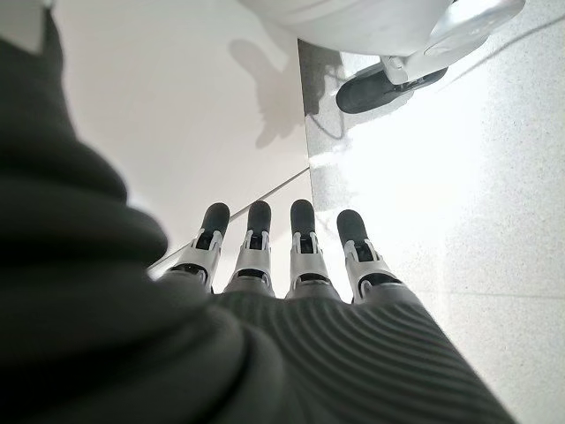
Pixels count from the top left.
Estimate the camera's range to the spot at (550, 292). It's about 48.6 cm away.
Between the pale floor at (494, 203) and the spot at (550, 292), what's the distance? Looks like 20.7 cm.
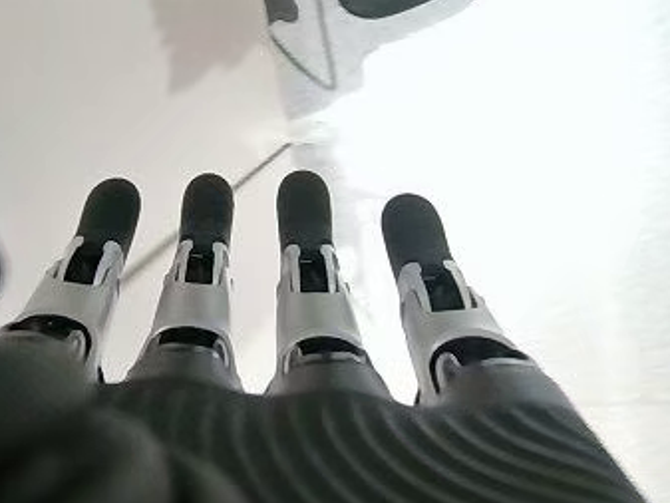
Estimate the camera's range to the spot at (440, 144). It's about 57.2 cm away.
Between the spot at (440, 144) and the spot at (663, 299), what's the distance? Looks like 23.2 cm.
